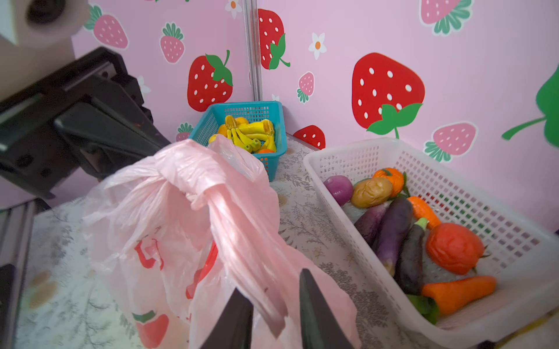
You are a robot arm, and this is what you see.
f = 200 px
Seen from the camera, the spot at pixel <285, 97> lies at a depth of 29 inches.
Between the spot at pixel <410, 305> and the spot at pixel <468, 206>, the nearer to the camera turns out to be the spot at pixel <410, 305>.
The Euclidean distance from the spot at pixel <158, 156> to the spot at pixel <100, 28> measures 24 inches.
